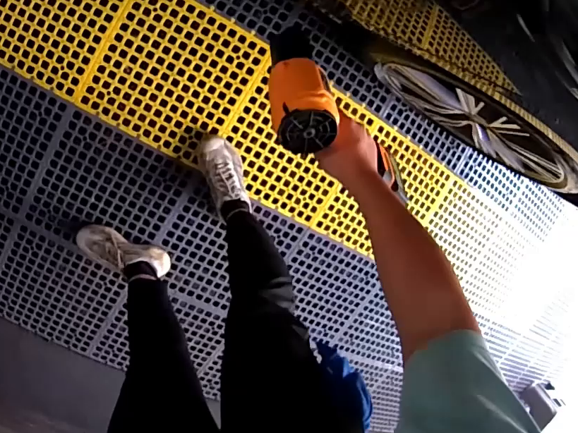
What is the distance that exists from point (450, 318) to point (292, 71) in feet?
1.271

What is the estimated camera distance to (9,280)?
120.0 centimetres

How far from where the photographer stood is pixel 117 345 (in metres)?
1.414

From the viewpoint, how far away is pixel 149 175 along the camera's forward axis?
46.62 inches

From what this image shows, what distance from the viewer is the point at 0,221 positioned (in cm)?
110.6

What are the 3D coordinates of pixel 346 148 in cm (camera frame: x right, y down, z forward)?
(8.2, -9.4, 61.0)

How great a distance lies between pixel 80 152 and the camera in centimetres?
109.6

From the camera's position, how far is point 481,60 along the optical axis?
61.2 centimetres

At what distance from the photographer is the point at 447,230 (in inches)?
65.37

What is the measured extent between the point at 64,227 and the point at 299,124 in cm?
93.8

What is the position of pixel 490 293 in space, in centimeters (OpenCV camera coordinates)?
(102.1, 42.0, 199.4)

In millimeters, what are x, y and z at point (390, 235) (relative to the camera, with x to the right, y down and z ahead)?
(121, 25, 507)

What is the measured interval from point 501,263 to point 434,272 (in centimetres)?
173.1

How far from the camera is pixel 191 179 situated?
3.999ft

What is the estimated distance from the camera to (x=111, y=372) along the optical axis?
1421 millimetres
